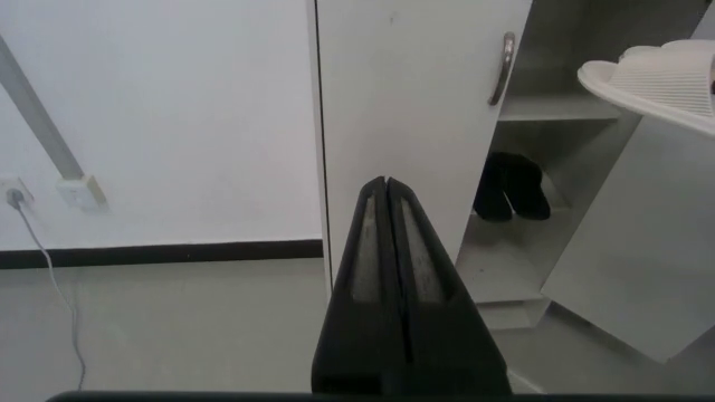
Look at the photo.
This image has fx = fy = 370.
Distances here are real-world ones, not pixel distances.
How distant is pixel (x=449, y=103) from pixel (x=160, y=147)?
737 mm
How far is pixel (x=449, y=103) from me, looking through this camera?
547 mm
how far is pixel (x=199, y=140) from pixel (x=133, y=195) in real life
284 mm
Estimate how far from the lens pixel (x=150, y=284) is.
1129 mm
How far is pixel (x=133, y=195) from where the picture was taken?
1013 mm
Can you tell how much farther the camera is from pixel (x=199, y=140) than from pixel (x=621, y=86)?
550 mm
